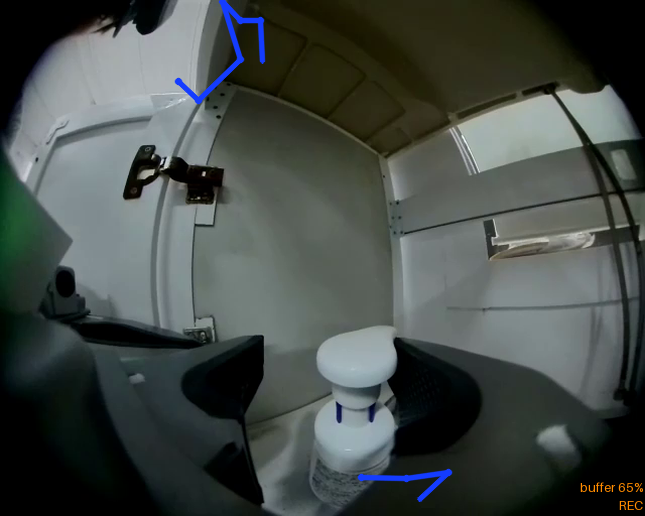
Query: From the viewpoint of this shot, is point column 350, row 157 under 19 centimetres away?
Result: no
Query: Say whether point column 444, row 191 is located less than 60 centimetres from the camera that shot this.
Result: yes
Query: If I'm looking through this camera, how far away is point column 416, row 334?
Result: 31.3 centimetres
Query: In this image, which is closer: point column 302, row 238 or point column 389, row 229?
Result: point column 302, row 238
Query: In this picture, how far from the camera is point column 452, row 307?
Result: 25.5 centimetres
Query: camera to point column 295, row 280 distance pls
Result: 19.6 centimetres
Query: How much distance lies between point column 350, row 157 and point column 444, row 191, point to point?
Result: 20.9 centimetres
